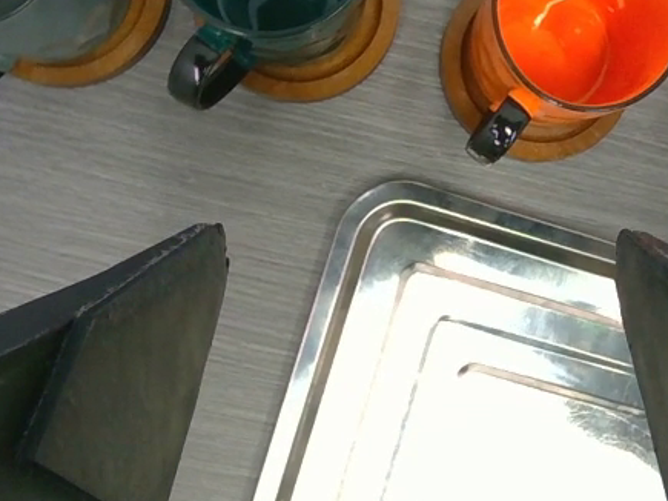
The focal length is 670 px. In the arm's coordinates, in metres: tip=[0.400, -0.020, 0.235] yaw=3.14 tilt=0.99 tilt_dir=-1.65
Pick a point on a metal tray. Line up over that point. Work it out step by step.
Metal tray: at (464, 421)
Where the gripper would land: (376, 244)
Error right in the image ≈ 0.048 m
Error up in the image ≈ -0.096 m
Image right, in the arm's axes = (cos(yaw), sin(yaw)) = (cos(3.14), sin(3.14)) = (-1.000, 0.002)
Image up, in the arm's axes = (-sin(yaw), cos(yaw)) = (-0.002, -1.000)
Move = error right × image right + error up × image up = 0.048 × (-1.000, 0.002) + (-0.096) × (-0.002, -1.000) = (-0.048, 0.096) m
Goal = tip + move = (0.400, -0.020) + (-0.048, 0.096) = (0.352, 0.076) m
Length of the move = √((-0.048)² + 0.096²) = 0.107 m
Lined up before the move (within 0.02 m)? 0.107 ≥ 0.02, so no
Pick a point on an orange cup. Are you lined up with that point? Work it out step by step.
Orange cup: at (581, 19)
Where the gripper would land: (376, 244)
Error right in the image ≈ 0.110 m
Error up in the image ≈ 0.123 m
Image right, in the arm's axes = (cos(yaw), sin(yaw)) = (cos(3.14), sin(3.14)) = (-1.000, 0.002)
Image up, in the arm's axes = (-sin(yaw), cos(yaw)) = (-0.002, -1.000)
Move = error right × image right + error up × image up = 0.110 × (-1.000, 0.002) + 0.123 × (-0.002, -1.000) = (-0.110, -0.123) m
Goal = tip + move = (0.400, -0.020) + (-0.110, -0.123) = (0.290, -0.143) m
Length of the move = √((-0.110)² + (-0.123)²) = 0.165 m
Lined up (within 0.02 m)? 0.165 ≥ 0.02, so no
